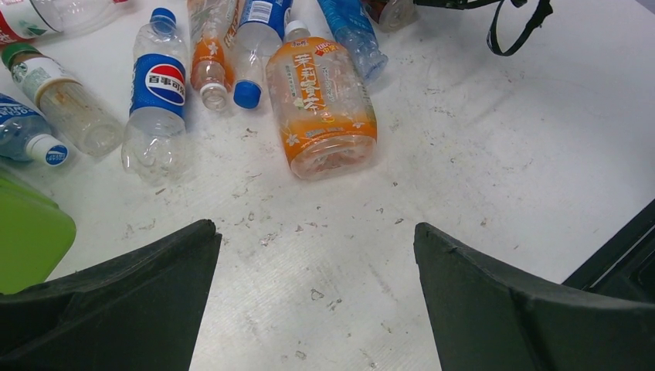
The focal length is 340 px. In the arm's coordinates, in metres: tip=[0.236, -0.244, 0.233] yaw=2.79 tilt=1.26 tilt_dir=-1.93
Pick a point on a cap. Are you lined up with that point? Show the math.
Cap: pixel (46, 150)
Where the gripper would land if lowered straight down: (315, 281)
Offset right in the image ≈ -0.292 m
Offset up in the image ≈ 0.127 m
Image right, in the arm's axes = (cos(yaw), sin(yaw)) = (cos(2.79), sin(2.79)) = (-0.939, 0.344)
Image up, in the arm's axes = (-sin(yaw), cos(yaw)) = (-0.344, -0.939)
Move = offset right × image right + offset up × image up = -0.292 × (-0.939, 0.344) + 0.127 × (-0.344, -0.939) = (0.230, -0.220) m
Goal = tip + move = (0.236, -0.244) + (0.230, -0.220) = (0.466, -0.464) m
Distance to move = √(0.230² + (-0.220)²) = 0.318 m
Lined up (within 0.02 m)? 0.318 ≥ 0.02, so no
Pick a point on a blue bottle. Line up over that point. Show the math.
Blue bottle: pixel (348, 23)
Where the gripper would land if lowered straight down: (315, 281)
Offset right in the image ≈ 0.034 m
Offset up in the image ≈ 0.294 m
Image right, in the arm's axes = (cos(yaw), sin(yaw)) = (cos(2.79), sin(2.79)) = (-0.939, 0.344)
Image up, in the arm's axes = (-sin(yaw), cos(yaw)) = (-0.344, -0.939)
Move = offset right × image right + offset up × image up = 0.034 × (-0.939, 0.344) + 0.294 × (-0.344, -0.939) = (-0.133, -0.264) m
Goal = tip + move = (0.236, -0.244) + (-0.133, -0.264) = (0.103, -0.508) m
Distance to move = √((-0.133)² + (-0.264)²) = 0.296 m
Lined up before moving (within 0.02 m)? 0.296 ≥ 0.02, so no
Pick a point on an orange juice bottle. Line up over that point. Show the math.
Orange juice bottle: pixel (319, 96)
Where the gripper would land if lowered straight down: (315, 281)
Offset right in the image ≈ 0.001 m
Offset up in the image ≈ 0.181 m
Image right, in the arm's axes = (cos(yaw), sin(yaw)) = (cos(2.79), sin(2.79)) = (-0.939, 0.344)
Image up, in the arm's axes = (-sin(yaw), cos(yaw)) = (-0.344, -0.939)
Move = offset right × image right + offset up × image up = 0.001 × (-0.939, 0.344) + 0.181 × (-0.344, -0.939) = (-0.063, -0.170) m
Goal = tip + move = (0.236, -0.244) + (-0.063, -0.170) = (0.173, -0.414) m
Distance to move = √((-0.063)² + (-0.170)²) = 0.181 m
Lined up before moving (within 0.02 m)? 0.181 ≥ 0.02, so no
